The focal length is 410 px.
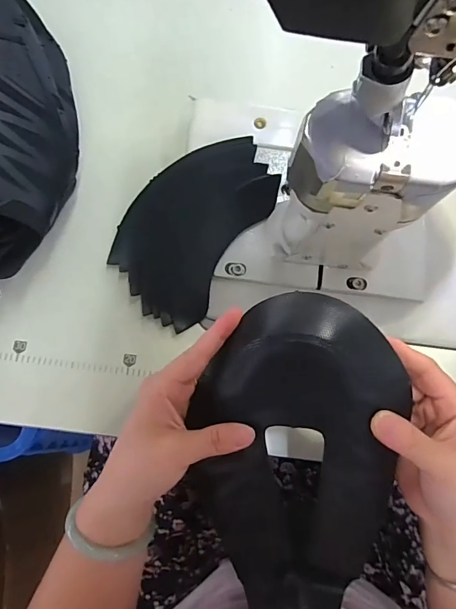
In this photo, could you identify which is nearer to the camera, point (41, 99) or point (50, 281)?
point (41, 99)

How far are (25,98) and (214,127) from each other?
0.17 metres

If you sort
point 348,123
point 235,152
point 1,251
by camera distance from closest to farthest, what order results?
1. point 348,123
2. point 1,251
3. point 235,152

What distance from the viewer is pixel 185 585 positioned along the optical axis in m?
0.44

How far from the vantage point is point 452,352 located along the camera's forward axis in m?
0.39

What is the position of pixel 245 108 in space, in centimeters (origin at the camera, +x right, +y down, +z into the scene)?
(1.8, -19.7, 42.1)

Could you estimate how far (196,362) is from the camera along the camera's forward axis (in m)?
0.28

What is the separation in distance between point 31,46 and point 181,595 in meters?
0.55

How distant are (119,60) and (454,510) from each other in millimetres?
514

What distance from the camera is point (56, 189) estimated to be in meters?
0.37

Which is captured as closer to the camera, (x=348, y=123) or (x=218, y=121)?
(x=348, y=123)

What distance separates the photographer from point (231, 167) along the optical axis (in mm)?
387

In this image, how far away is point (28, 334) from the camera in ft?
1.24

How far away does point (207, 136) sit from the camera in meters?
0.41

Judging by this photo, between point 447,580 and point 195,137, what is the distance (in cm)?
42.6

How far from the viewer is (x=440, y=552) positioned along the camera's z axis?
0.28m

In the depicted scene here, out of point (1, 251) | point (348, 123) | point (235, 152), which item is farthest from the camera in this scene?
point (235, 152)

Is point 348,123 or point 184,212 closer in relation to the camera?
point 348,123

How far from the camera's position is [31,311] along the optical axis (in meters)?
0.39

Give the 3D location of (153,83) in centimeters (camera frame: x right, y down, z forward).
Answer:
(-8.1, -24.1, 46.0)

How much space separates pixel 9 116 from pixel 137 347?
217 mm

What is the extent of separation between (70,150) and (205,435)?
0.944 ft

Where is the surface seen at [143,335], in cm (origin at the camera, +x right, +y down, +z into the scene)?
(-7.7, 2.8, 37.6)
